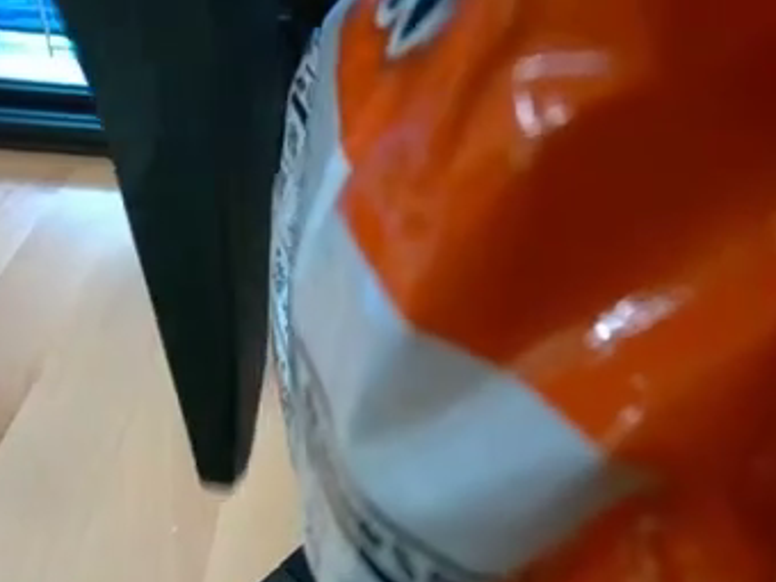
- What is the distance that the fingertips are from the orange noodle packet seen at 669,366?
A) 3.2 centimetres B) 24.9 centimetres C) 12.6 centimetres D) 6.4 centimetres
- D) 6.4 centimetres
